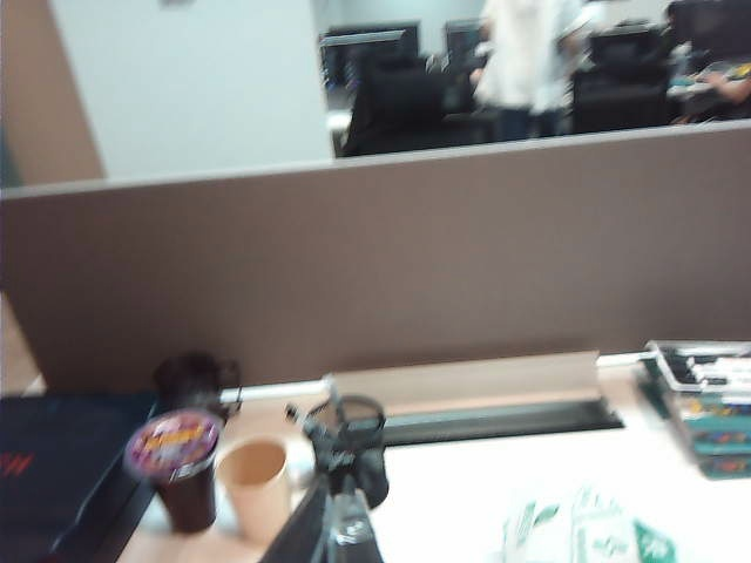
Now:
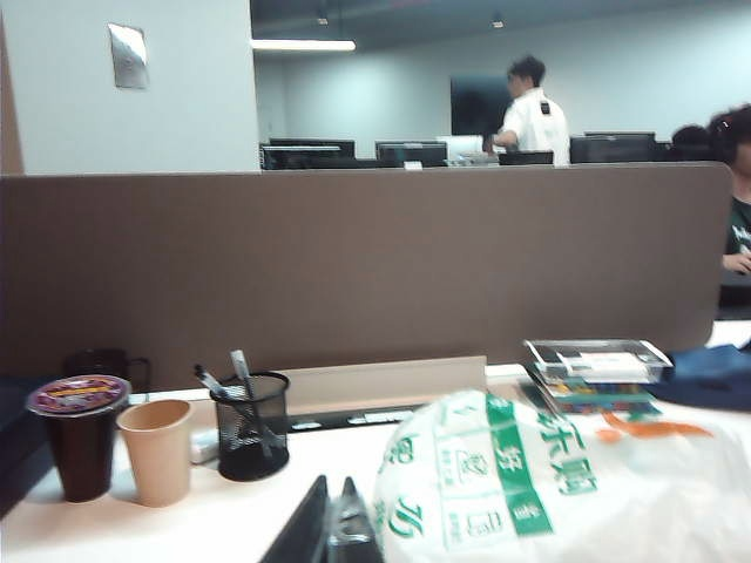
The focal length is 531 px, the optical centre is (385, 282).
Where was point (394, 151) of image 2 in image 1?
[465, 35]
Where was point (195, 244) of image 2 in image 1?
[272, 246]
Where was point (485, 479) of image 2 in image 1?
out of view
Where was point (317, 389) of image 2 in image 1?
[410, 391]
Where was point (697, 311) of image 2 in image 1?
out of view
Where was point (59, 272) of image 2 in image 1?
[137, 282]
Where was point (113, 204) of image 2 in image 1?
[181, 210]
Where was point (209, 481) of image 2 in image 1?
hidden
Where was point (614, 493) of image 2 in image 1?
out of view
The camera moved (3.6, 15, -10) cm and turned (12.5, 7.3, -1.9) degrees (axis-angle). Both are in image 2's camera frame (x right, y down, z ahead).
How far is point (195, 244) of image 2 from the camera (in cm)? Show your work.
In image 1: (272, 246)
Lens distortion: small
Without the rotation = (272, 246) rotated by (-12.5, -7.3, 1.9) degrees = (197, 358)
Shift in y = 358 - 244 = 114 px
Pixels from centre = 358 - 282 = 76 px
Depth = (focal length × move down - pixels from centre × move ahead) / shift = (531 × 15 - 76 × (-10)) / 114 = (7965 - (-760)) / 114 = 8725 / 114 = 76.5 cm
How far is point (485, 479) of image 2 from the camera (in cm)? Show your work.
In image 1: out of view, so can't triangulate
Estimated depth ≈ 35.9 cm
